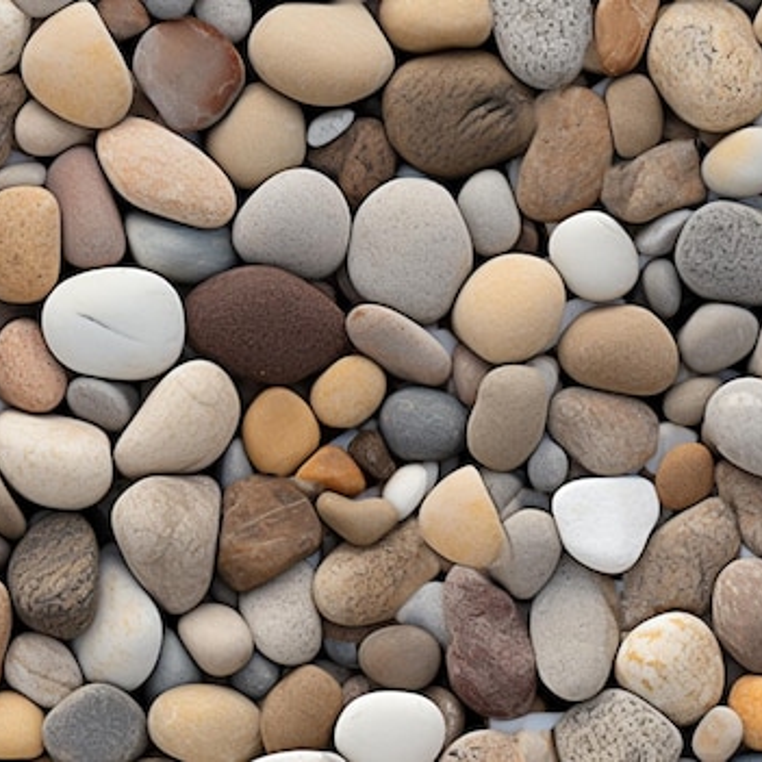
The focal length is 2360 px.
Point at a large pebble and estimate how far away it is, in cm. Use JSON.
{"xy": [263, 324], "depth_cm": 76.5}
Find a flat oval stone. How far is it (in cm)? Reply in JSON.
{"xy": [456, 113], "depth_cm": 77.1}
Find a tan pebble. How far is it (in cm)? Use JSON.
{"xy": [166, 174], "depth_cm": 76.3}
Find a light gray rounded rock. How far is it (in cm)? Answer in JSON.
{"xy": [113, 324], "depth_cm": 75.8}
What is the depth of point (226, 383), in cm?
76.8
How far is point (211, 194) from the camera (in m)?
0.767
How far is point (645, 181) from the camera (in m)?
0.775
